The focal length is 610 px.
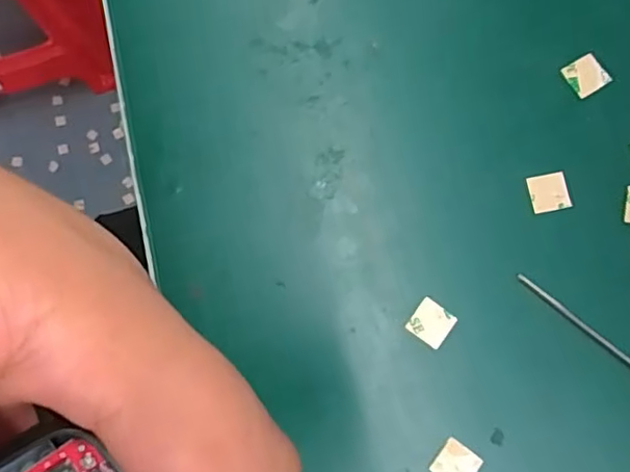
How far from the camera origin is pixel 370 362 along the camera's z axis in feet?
0.798

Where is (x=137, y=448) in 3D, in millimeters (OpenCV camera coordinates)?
(-27, 33, 94)

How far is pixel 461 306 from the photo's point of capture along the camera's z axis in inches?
9.68

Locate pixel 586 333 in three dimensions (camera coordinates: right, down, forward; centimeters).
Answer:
(10.6, 3.8, 24.1)

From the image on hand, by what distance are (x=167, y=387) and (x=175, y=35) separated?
0.206 meters

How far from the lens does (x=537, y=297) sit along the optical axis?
244 millimetres

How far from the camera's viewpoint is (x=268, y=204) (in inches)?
9.97

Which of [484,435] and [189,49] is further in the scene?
[189,49]

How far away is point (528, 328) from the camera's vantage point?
242mm

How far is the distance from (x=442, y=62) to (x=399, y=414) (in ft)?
0.482

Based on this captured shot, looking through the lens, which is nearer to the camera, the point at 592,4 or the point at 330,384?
the point at 330,384

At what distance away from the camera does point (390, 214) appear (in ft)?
0.831

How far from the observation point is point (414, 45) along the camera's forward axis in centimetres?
26.5

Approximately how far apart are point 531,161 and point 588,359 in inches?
3.24

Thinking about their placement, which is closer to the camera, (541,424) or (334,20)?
(541,424)

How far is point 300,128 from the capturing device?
26.0 centimetres

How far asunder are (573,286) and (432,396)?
0.071 m

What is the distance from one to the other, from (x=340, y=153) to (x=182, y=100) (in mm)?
71

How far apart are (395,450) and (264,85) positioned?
0.521ft

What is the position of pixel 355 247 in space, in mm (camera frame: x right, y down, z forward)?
(16, 5, 251)

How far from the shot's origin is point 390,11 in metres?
0.269
